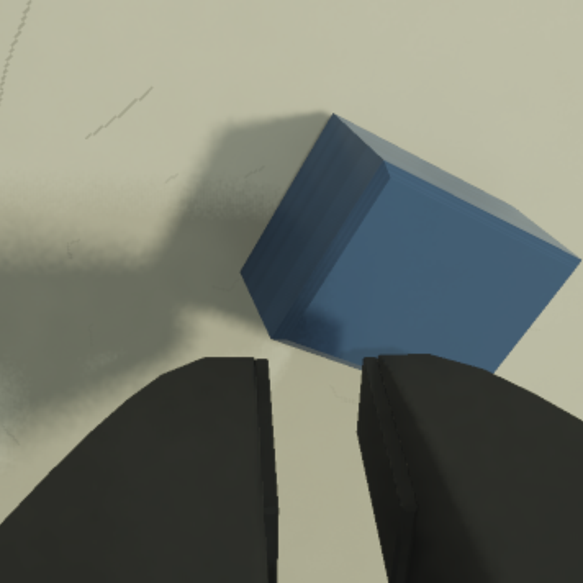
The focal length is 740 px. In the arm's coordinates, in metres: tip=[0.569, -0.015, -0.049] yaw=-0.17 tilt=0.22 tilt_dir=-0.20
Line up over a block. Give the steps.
Block: at (398, 259)
Going straight down, the gripper lands at: (260, 287)
Offset right in the picture ≈ 0.015 m
Offset up in the picture ≈ 0.016 m
Picture right, in the arm's axes = (cos(yaw), sin(yaw)) = (cos(-0.17), sin(-0.17)) = (0.986, -0.169)
Picture up, in the arm's axes = (-sin(yaw), cos(yaw)) = (0.169, 0.986)
Move = offset right × picture right + offset up × picture up = 0.015 × (0.986, -0.169) + 0.016 × (0.169, 0.986) = (0.017, 0.013) m
Goal = tip + move = (0.569, -0.015) + (0.017, 0.013) = (0.586, -0.002) m
Length of the move = √(0.017² + 0.013²) = 0.021 m
Lined up to begin with (within 0.02 m)? 0.021 ≥ 0.02, so no
